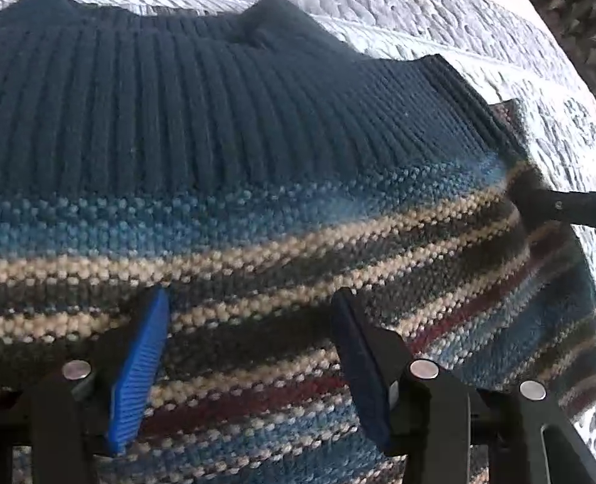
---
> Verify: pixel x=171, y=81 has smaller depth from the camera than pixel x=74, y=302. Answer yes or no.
no
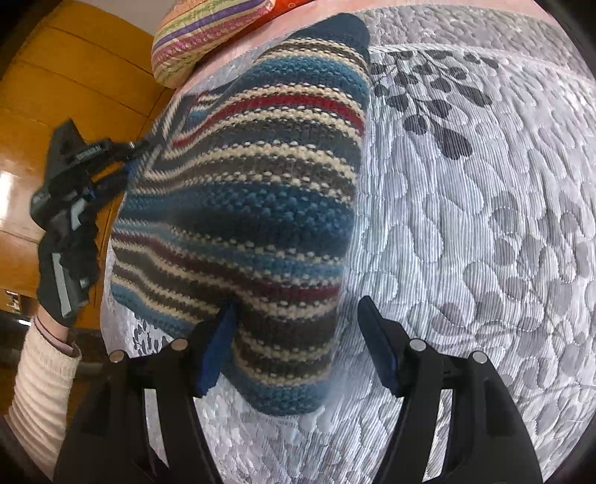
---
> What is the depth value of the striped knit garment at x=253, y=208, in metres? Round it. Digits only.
0.10
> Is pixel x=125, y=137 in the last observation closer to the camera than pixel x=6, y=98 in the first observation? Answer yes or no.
no
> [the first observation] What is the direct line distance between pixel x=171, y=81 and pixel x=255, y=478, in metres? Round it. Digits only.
0.14
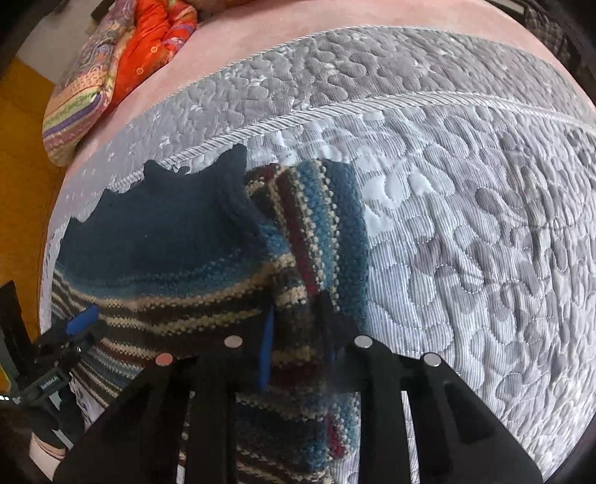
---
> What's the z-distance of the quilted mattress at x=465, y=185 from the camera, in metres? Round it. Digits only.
0.12
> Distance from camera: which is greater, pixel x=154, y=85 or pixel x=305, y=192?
pixel x=154, y=85
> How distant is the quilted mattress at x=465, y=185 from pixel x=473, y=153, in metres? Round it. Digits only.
0.03
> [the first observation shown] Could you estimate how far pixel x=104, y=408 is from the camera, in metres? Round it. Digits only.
0.07
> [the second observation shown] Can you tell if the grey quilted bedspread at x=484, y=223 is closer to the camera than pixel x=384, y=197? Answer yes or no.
yes
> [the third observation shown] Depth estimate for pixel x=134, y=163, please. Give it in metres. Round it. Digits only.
0.24
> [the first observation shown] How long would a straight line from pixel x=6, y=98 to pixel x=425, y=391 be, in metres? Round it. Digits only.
0.15
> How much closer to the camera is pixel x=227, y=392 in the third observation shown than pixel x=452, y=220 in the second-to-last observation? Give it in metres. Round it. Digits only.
0.05
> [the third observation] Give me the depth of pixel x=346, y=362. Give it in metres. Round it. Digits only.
0.07
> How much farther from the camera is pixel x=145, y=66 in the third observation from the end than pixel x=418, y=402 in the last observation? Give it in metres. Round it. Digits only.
0.07
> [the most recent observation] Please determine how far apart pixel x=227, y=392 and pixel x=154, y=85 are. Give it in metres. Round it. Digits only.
0.54
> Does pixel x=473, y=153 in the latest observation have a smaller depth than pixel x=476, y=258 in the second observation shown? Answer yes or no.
no
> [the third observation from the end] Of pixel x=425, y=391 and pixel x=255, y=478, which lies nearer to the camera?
pixel x=425, y=391
